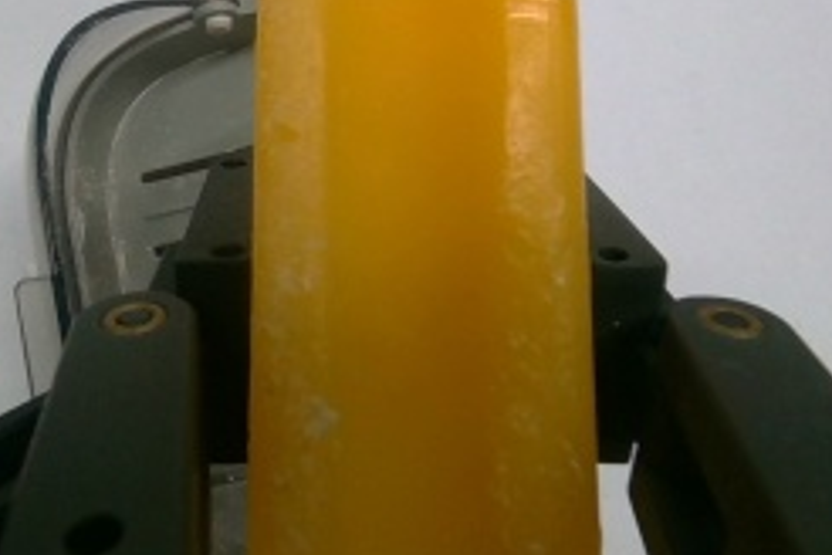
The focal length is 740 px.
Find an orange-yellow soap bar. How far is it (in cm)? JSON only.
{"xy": [424, 529], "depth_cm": 7.0}
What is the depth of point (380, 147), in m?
0.07
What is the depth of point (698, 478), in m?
0.07
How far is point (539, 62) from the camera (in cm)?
7.6
